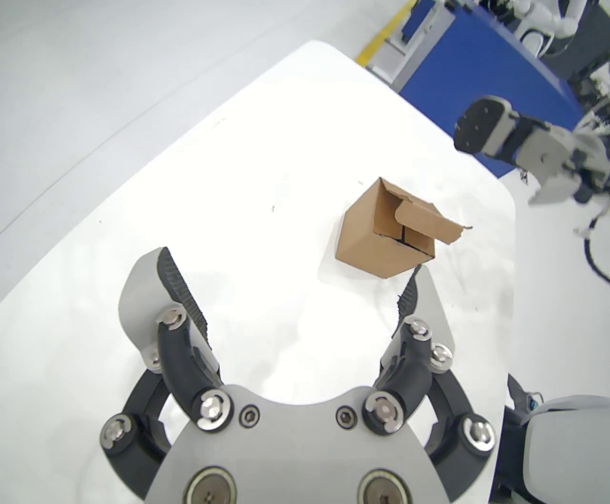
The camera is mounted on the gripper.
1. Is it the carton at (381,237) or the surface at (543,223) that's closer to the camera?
The carton at (381,237).
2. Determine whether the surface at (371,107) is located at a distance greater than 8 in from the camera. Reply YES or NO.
YES.
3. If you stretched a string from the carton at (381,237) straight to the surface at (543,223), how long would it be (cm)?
About 303.6 cm.
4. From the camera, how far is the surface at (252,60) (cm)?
About 140.6 cm.
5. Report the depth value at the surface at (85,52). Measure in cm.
About 103.8 cm.
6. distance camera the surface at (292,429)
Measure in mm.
About 56 mm.
